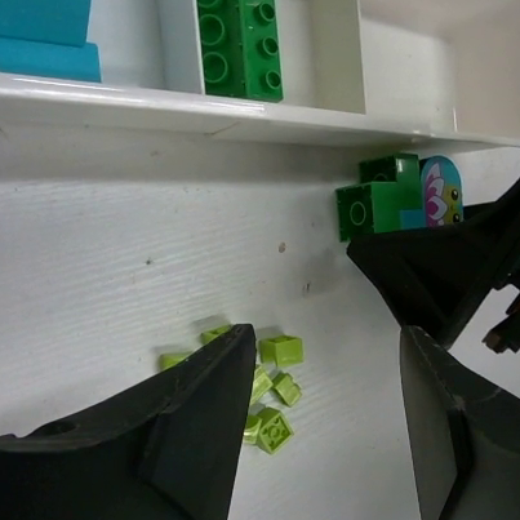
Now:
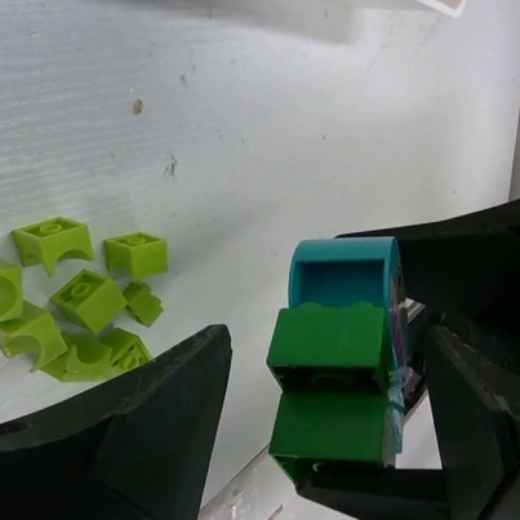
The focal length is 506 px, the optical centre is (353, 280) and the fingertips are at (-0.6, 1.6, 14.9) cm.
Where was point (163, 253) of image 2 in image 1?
[299, 348]
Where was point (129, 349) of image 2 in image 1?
[275, 421]
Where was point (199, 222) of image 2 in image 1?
[328, 327]
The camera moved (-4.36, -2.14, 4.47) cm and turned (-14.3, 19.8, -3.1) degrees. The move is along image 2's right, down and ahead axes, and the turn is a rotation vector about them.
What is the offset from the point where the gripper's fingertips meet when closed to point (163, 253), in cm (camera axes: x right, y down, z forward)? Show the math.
In image 1: (299, 348)
Lens distortion: small
Corrected for the turn = (299, 348) rotated by (14.3, -19.8, 3.1) degrees = (106, 212)
Disparity in x = 106 − 163 = -57 px
Pixels from centre = 106 − 353 = -247 px
Depth = (focal length × move right − pixels from centre × move ahead) / disparity = (506 × (-4.36) − (-247) × 4.47) / (-57) = (-2206.16 − (-1104.09)) / (-57) = -1102.07 / (-57) = 19.3 cm
Right of the camera = (x − centre x) × depth / focal length = (163 − 353) × 19.3 / 506 = -7.2 cm
Down from the camera = (y − centre y) × depth / focal length = (253 − 280) × 19.3 / 506 = -1.0 cm
From the fingertips = (right, down, depth) − fingertips = (-7.2, -1.0, 19.3) − (-0.6, 1.6, 14.9) = (-6.6, -2.6, 4.4) cm
Would closing now pinch that exact spot? no
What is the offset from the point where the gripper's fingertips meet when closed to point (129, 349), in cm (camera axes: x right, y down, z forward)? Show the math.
In image 1: (275, 421)
Lens distortion: small
Corrected for the turn = (275, 421) rotated by (14.3, -19.8, 3.1) degrees = (79, 289)
Disparity in y = 289 − 349 = -60 px
Pixels from centre = 289 − 280 = 9 px
Depth = (focal length × move down − pixels from centre × move ahead) / disparity = (506 × (-2.14) − 9 × 4.47) / (-60) = (-1082.84 − 40.23) / (-60) = -1123.07 / (-60) = 18.7 cm
Right of the camera = (x − centre x) × depth / focal length = (129 − 353) × 18.7 / 506 = -8.3 cm
Down from the camera = (y − centre y) × depth / focal length = (349 − 280) × 18.7 / 506 = 2.5 cm
From the fingertips = (right, down, depth) − fingertips = (-8.3, 2.5, 18.7) − (-0.6, 1.6, 14.9) = (-7.7, 0.9, 3.8) cm
Would closing now pinch that exact spot? no
